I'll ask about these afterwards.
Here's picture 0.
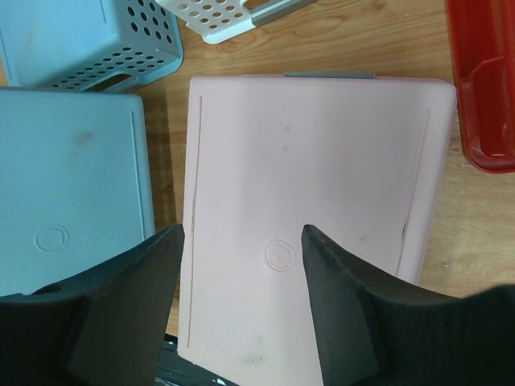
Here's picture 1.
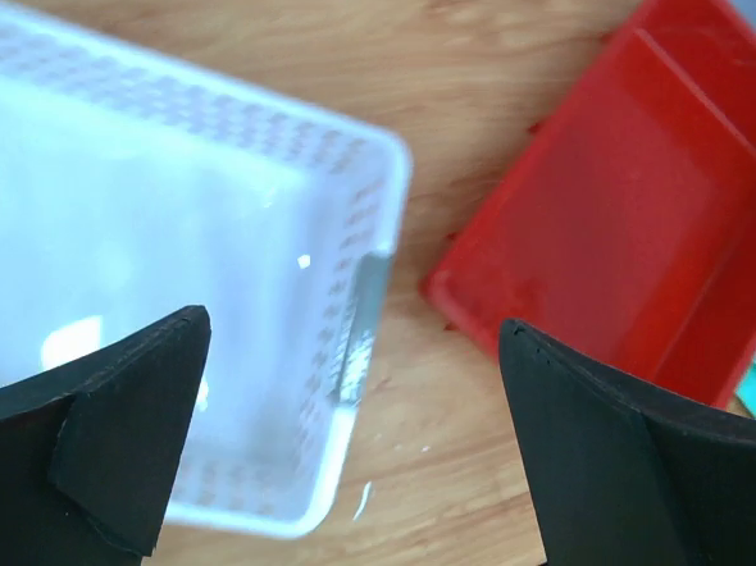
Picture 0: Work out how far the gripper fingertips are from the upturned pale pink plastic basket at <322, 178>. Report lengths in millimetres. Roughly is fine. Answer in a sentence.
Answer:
That's about 92 mm.
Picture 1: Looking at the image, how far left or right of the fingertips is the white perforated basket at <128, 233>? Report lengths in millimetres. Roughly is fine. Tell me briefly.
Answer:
Maybe 183 mm left.
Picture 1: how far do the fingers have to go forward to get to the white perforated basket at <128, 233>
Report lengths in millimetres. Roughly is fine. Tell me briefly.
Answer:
187 mm in the pointing direction.
